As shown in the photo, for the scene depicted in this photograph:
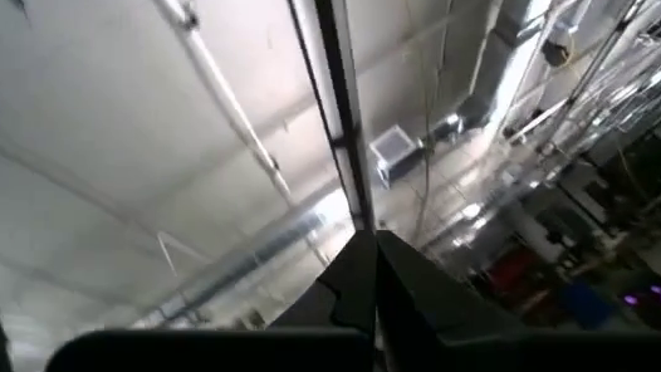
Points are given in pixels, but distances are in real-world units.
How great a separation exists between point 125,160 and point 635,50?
5758 mm

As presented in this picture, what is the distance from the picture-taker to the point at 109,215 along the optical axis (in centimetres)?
262.4

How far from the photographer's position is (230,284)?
12.536ft

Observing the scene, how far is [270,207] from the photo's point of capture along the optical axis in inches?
141.50

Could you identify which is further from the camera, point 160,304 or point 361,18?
point 160,304

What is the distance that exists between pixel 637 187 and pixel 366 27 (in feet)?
12.77

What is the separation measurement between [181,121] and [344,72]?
47.05 inches

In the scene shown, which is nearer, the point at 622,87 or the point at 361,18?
the point at 361,18

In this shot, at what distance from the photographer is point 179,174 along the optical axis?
2.70 m

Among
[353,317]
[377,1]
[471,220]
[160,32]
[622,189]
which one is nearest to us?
[353,317]

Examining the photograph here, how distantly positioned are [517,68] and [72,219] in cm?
410.9

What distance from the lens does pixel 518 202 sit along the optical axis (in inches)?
232.16

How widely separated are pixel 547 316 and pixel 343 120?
504.6cm

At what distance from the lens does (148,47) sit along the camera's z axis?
77.59 inches

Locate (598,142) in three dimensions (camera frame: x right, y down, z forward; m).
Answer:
(3.594, -0.580, 5.378)

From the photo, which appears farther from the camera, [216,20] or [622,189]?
[622,189]

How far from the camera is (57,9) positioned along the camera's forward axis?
1.65 m

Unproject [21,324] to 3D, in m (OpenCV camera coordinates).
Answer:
(-2.178, 0.980, 2.908)

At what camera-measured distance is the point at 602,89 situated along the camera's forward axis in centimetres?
511.8

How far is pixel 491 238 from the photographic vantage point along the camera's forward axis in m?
6.16

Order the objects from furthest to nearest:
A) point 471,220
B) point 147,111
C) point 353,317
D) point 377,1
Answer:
point 471,220, point 377,1, point 147,111, point 353,317

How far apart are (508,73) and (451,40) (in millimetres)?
1056

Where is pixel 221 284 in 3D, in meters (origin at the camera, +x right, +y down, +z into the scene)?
(-0.996, 0.904, 3.775)
